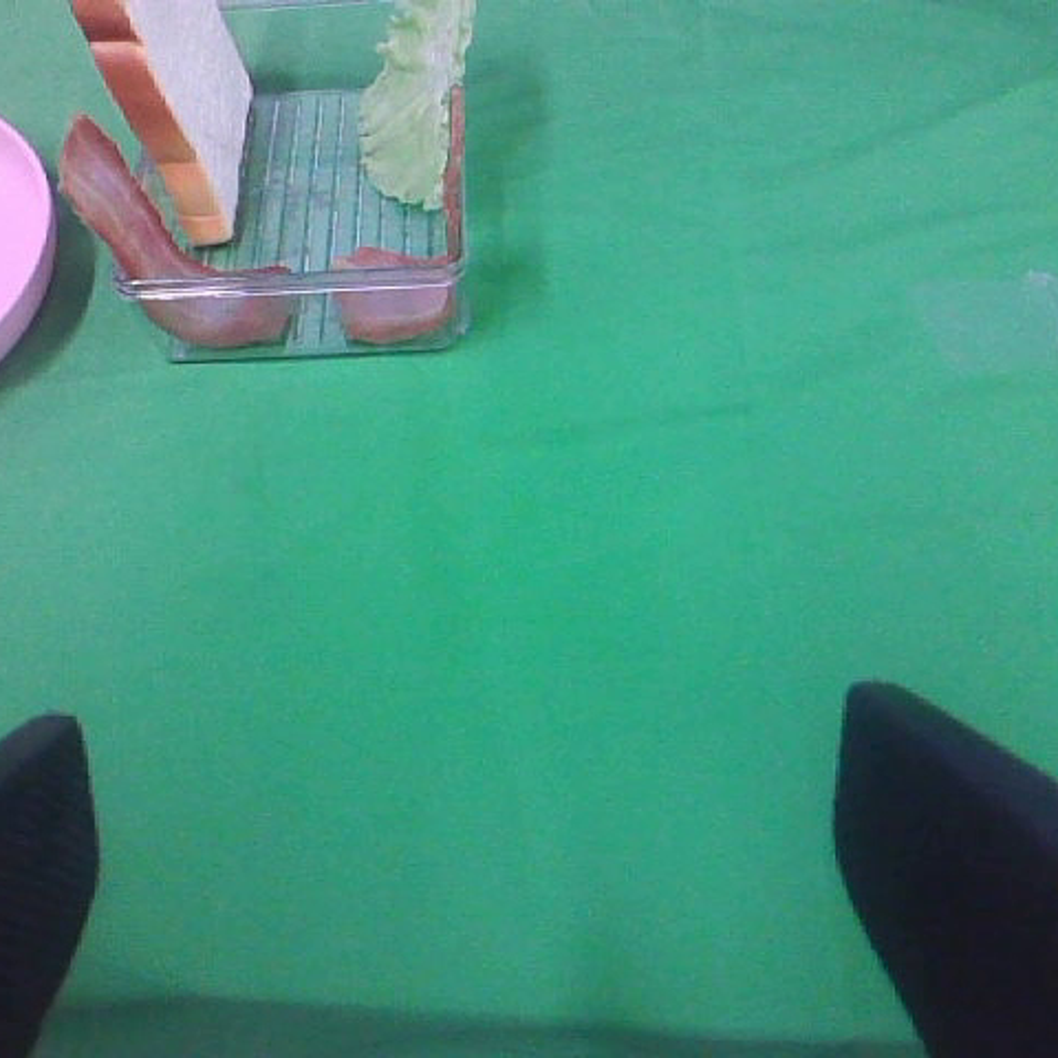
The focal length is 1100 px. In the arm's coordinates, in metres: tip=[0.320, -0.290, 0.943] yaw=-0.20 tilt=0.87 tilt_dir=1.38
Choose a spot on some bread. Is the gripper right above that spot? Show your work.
Bread: at (166, 54)
Where the gripper would land: (433, 977)
Error right in the image ≈ -0.102 m
Error up in the image ≈ 0.317 m
Image right, in the arm's axes = (cos(yaw), sin(yaw)) = (cos(-0.20), sin(-0.20)) = (0.980, -0.199)
Image up, in the arm's axes = (-sin(yaw), cos(yaw)) = (0.199, 0.980)
Move = error right × image right + error up × image up = -0.102 × (0.980, -0.199) + 0.317 × (0.199, 0.980) = (-0.037, 0.331) m
New position = tip + move = (0.320, -0.290) + (-0.037, 0.331) = (0.283, 0.041) m
Length of the move = √((-0.037)² + 0.331²) = 0.333 m
Lined up (within 0.02 m)? 0.333 ≥ 0.02, so no
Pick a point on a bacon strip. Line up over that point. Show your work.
Bacon strip: at (102, 188)
Where the gripper would land: (433, 977)
Error right in the image ≈ -0.119 m
Error up in the image ≈ 0.254 m
Image right, in the arm's axes = (cos(yaw), sin(yaw)) = (cos(-0.20), sin(-0.20)) = (0.980, -0.199)
Image up, in the arm's axes = (-sin(yaw), cos(yaw)) = (0.199, 0.980)
Move = error right × image right + error up × image up = -0.119 × (0.980, -0.199) + 0.254 × (0.199, 0.980) = (-0.066, 0.273) m
New position = tip + move = (0.320, -0.290) + (-0.066, 0.273) = (0.254, -0.017) m
Length of the move = √((-0.066)² + 0.273²) = 0.281 m
Lined up already (within 0.02 m)? 0.281 ≥ 0.02, so no
